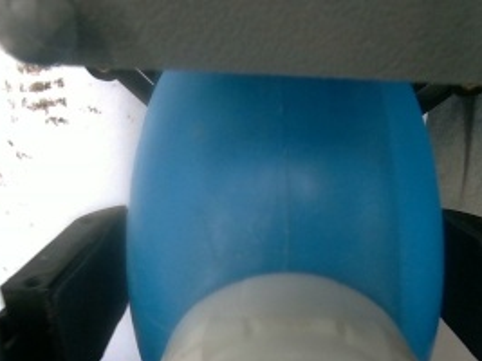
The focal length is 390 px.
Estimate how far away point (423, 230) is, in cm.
7.3
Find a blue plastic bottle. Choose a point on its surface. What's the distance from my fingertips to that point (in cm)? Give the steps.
Where the fingertips would meet: at (273, 242), depth ≈ 11.4 cm
Blue plastic bottle: at (284, 185), depth ≈ 6.8 cm
Forward = object depth - fingertip depth = 6.8 - 11.4 = -4.6 cm
Right of the fingertips ≈ -0.2 cm
Down from the fingertips ≈ -1.3 cm
Distance = √(forward² + right² + down²) = √((-4.6)² + (-0.2)² + (-1.3)²) = 4.8 cm
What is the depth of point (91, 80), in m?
0.24
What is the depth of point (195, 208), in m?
0.07
